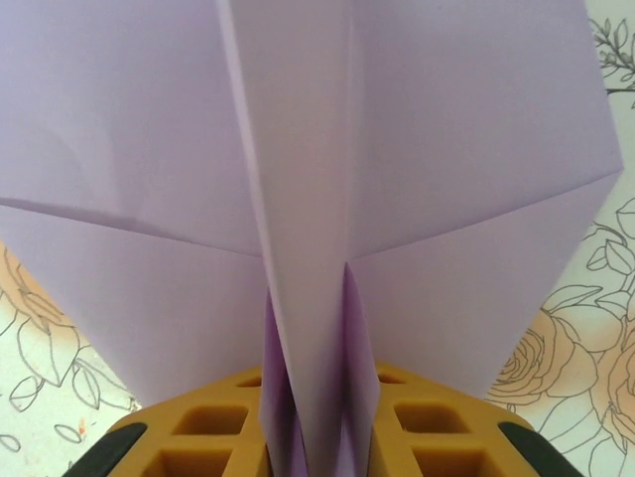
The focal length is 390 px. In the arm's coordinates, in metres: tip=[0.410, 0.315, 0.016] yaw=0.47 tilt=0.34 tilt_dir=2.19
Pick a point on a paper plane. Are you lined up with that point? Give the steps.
Paper plane: at (317, 149)
Going straight down, the gripper lands at: (320, 380)
Gap right in the image ≈ -0.001 m
Gap up in the image ≈ 0.054 m
Image right, in the arm's axes = (cos(yaw), sin(yaw)) = (cos(0.47), sin(0.47)) = (0.892, 0.453)
Image up, in the arm's axes = (-sin(yaw), cos(yaw)) = (-0.453, 0.892)
Move = gap right · image right + gap up · image up = -0.001 · (0.892, 0.453) + 0.054 · (-0.453, 0.892) = (-0.025, 0.048) m
New position = tip + move = (0.410, 0.315) + (-0.025, 0.048) = (0.385, 0.363) m
Distance to move = √((-0.025)² + 0.048²) = 0.054 m
Lined up (within 0.02 m)? 0.054 ≥ 0.02, so no
